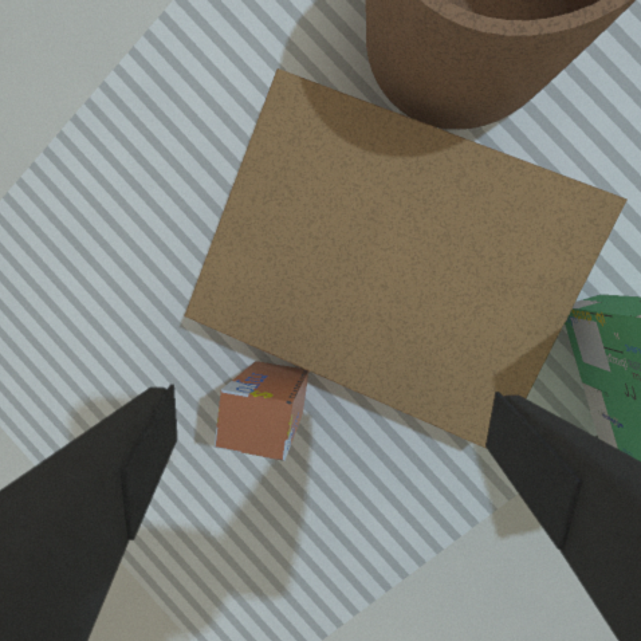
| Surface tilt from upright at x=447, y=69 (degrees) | 1 |
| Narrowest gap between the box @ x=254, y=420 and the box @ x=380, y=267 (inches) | 0.2 |
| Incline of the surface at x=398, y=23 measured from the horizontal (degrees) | 89 |
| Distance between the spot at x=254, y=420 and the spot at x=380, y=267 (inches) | 3.5 |
